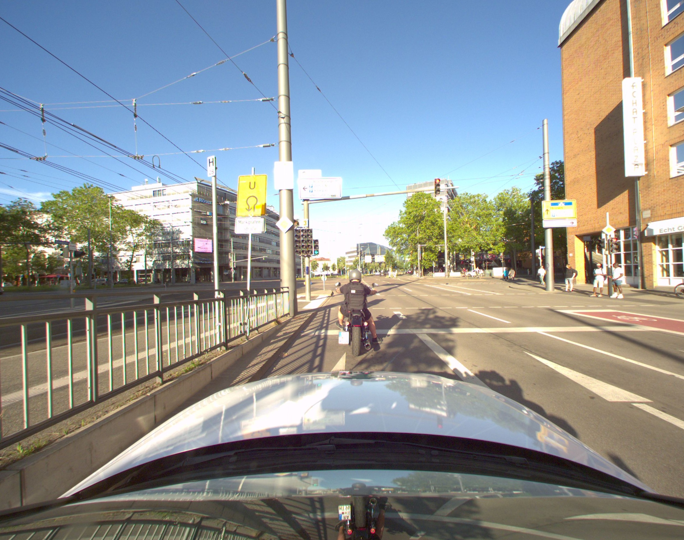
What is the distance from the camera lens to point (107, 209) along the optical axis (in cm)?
5122

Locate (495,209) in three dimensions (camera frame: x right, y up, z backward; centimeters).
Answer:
(3609, 1405, -6134)

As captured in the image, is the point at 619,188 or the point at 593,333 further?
the point at 619,188

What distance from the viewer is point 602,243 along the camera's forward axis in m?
14.1

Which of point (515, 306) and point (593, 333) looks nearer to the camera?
point (593, 333)

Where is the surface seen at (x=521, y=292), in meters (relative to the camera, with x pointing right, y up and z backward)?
(12.02, -1.49, -17.47)

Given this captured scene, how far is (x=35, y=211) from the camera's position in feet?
132

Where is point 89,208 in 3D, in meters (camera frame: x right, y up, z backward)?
(-46.10, 11.05, -50.00)

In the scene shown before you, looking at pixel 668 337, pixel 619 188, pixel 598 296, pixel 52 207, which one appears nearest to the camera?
pixel 668 337

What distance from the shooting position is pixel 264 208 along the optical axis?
5.49m

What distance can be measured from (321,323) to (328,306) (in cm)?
404

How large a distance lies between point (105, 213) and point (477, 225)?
76.9 meters

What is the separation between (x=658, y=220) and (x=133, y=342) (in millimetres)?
24105

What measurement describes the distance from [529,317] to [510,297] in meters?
6.94

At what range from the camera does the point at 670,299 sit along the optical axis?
1155 cm

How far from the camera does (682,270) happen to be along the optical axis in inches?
444

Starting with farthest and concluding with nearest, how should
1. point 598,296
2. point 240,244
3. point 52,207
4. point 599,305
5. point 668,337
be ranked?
point 240,244 → point 52,207 → point 598,296 → point 599,305 → point 668,337

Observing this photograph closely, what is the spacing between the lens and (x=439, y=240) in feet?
209

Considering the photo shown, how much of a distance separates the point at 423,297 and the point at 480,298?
300cm

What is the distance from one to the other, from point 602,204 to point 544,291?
751 centimetres

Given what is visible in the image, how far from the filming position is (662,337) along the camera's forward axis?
566 centimetres

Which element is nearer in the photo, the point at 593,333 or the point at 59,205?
the point at 593,333

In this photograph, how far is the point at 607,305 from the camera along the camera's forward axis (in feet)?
35.3
